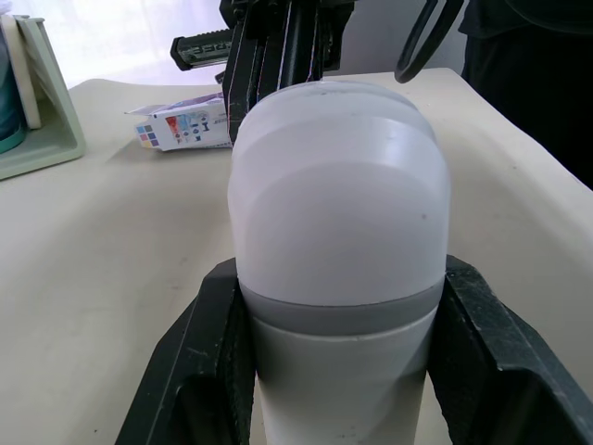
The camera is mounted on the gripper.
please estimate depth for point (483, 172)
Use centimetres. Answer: Approx. 24 cm.
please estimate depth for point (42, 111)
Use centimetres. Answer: Approx. 41 cm.
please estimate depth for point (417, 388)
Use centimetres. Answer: Approx. 8 cm.
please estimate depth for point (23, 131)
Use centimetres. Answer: Approx. 41 cm.
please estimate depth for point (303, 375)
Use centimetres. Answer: Approx. 7 cm.
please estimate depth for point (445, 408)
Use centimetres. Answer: Approx. 7 cm.
